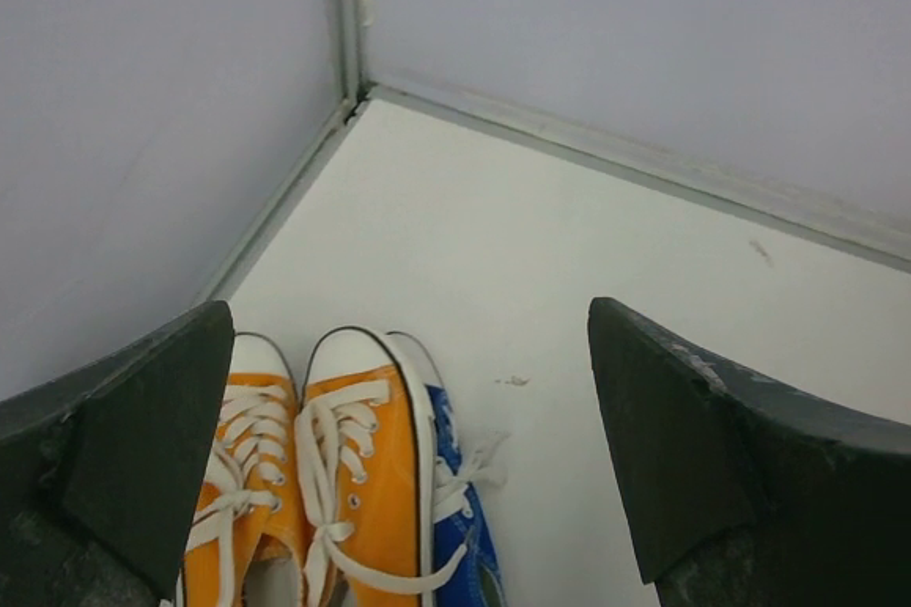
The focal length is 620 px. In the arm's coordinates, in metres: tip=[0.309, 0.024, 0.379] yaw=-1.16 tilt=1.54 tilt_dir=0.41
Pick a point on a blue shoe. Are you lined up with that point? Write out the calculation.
Blue shoe: at (472, 588)
Spot straight below the gripper: (389, 539)
Error right in the picture ≈ 0.048 m
Error up in the picture ≈ -0.022 m
Picture right, in the arm's axes = (cos(yaw), sin(yaw)) = (cos(-1.16), sin(-1.16)) = (0.399, -0.917)
Picture up, in the arm's axes = (-sin(yaw), cos(yaw)) = (0.917, 0.399)
Move = error right × picture right + error up × picture up = 0.048 × (0.399, -0.917) + (-0.022) × (0.917, 0.399) = (-0.001, -0.053) m
Goal = tip + move = (0.309, 0.024) + (-0.001, -0.053) = (0.308, -0.029) m
Length of the move = √((-0.001)² + (-0.053)²) = 0.053 m
Lined up (within 0.02 m)? 0.053 ≥ 0.02, so no
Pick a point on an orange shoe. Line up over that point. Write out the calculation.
Orange shoe: at (364, 423)
Spot straight below the gripper: (389, 539)
Error right in the picture ≈ -0.017 m
Error up in the picture ≈ 0.065 m
Picture right, in the arm's axes = (cos(yaw), sin(yaw)) = (cos(-1.16), sin(-1.16)) = (0.399, -0.917)
Picture up, in the arm's axes = (-sin(yaw), cos(yaw)) = (0.917, 0.399)
Move = error right × picture right + error up × picture up = -0.017 × (0.399, -0.917) + 0.065 × (0.917, 0.399) = (0.053, 0.042) m
Goal = tip + move = (0.309, 0.024) + (0.053, 0.042) = (0.362, 0.066) m
Length of the move = √(0.053² + 0.042²) = 0.068 m
Lined up already (within 0.02 m)? 0.068 ≥ 0.02, so no
